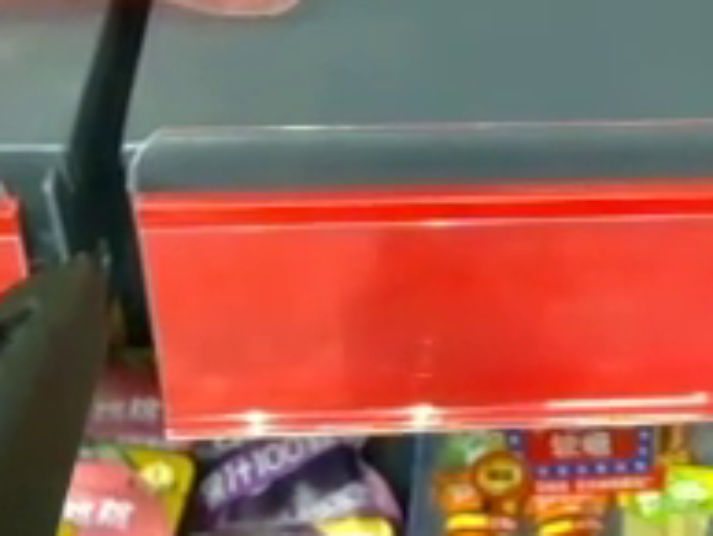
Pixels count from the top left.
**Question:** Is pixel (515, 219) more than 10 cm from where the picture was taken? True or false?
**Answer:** True

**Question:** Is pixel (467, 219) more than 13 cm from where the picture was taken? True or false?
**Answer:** True

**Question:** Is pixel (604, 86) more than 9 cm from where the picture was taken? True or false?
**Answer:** True

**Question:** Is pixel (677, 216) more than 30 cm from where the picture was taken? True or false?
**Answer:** False

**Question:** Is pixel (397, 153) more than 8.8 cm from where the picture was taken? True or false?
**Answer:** True

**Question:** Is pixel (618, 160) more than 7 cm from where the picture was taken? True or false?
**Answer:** True

